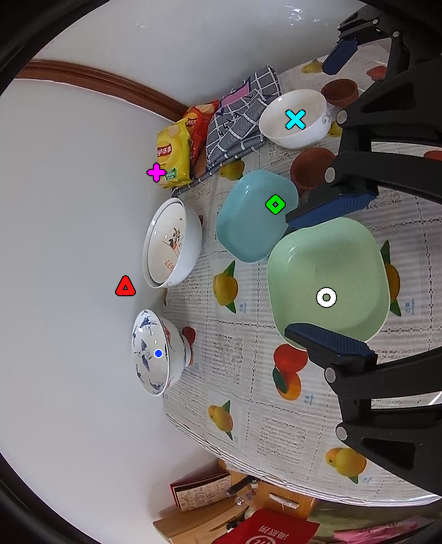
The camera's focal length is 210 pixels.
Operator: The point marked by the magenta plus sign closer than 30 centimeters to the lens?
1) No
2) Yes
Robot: 1)
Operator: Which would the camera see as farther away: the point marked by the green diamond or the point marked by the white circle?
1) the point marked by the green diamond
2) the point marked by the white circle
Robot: 1)
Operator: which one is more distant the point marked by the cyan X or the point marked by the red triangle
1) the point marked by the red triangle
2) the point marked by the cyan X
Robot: 1)
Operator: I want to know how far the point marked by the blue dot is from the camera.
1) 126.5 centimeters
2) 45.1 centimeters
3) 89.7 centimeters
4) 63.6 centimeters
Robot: 2)
